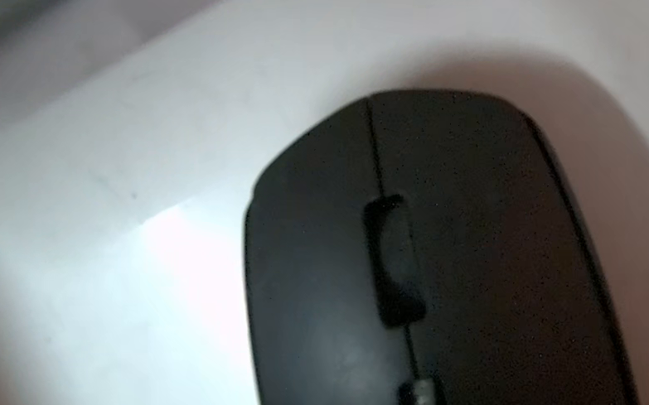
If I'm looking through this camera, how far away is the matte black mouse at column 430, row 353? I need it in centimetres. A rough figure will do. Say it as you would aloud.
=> eight centimetres
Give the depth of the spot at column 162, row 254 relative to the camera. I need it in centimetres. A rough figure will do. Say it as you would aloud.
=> twelve centimetres
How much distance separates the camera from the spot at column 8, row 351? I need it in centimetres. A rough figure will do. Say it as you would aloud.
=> fourteen centimetres
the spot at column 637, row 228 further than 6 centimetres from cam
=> yep
